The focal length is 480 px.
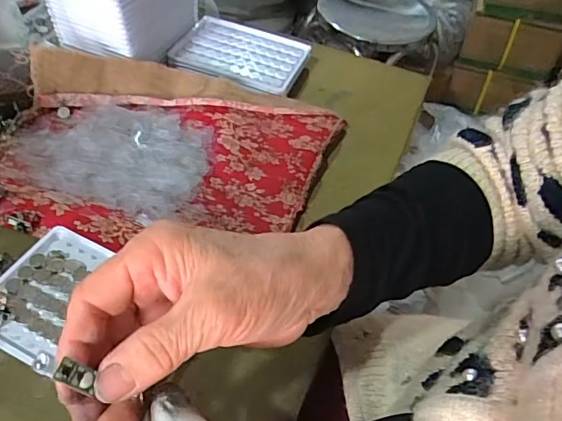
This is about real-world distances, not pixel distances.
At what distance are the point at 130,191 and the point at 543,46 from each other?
1.61 m

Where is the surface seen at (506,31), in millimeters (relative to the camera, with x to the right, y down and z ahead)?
(696, -548, 1591)

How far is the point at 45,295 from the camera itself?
310mm

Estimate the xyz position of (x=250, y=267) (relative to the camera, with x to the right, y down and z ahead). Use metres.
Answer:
(-0.014, 0.026, 0.205)

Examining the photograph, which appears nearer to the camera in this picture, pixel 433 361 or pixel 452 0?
pixel 433 361

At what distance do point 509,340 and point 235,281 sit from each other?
0.473ft

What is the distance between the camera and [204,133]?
438 millimetres

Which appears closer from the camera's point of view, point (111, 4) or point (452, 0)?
point (111, 4)

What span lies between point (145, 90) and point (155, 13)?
77mm

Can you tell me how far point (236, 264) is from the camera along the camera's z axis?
20.4cm

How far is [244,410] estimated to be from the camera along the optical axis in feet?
0.96

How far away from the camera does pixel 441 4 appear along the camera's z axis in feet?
5.56

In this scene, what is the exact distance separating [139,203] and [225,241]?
0.19 meters

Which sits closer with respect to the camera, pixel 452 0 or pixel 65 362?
pixel 65 362

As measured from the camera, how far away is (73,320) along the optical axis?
0.20 m

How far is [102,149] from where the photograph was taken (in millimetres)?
412

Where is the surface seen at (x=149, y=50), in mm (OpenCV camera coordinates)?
(-133, -158, 488)

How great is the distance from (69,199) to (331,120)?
9.84 inches

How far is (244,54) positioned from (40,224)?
0.29m

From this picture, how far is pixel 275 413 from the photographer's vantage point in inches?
11.45

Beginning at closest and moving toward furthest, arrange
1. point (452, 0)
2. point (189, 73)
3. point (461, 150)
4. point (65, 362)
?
point (65, 362) → point (461, 150) → point (189, 73) → point (452, 0)

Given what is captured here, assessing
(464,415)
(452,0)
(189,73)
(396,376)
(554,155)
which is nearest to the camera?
(464,415)

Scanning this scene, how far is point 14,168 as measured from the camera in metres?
0.40
